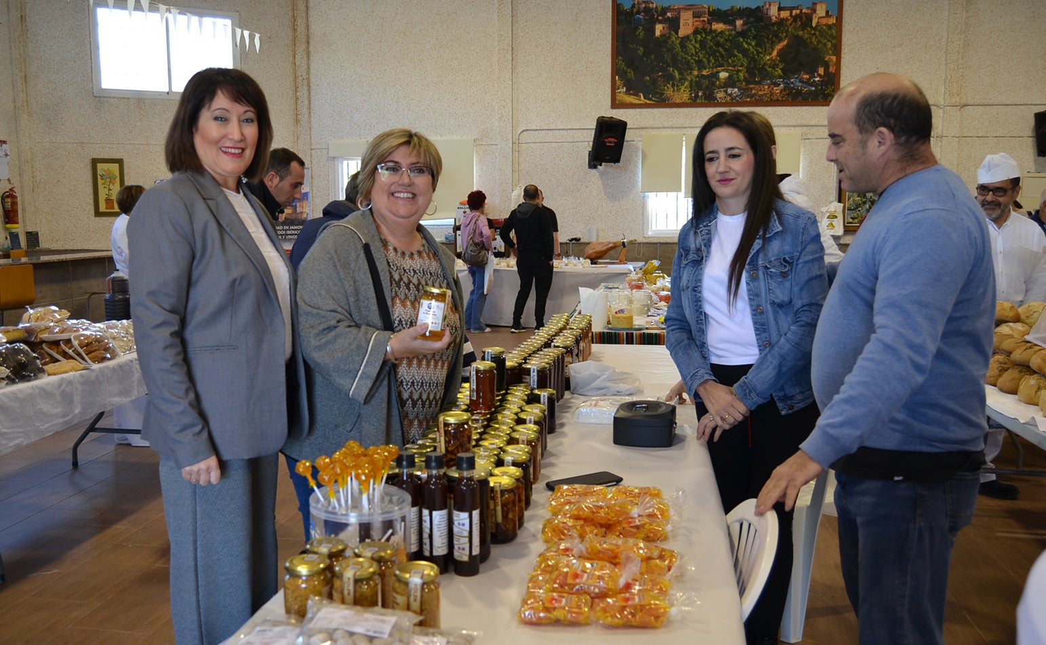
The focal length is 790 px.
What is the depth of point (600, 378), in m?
2.822
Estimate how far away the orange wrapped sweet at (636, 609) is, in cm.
129.0
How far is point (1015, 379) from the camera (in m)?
3.076
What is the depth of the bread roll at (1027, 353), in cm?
307.8
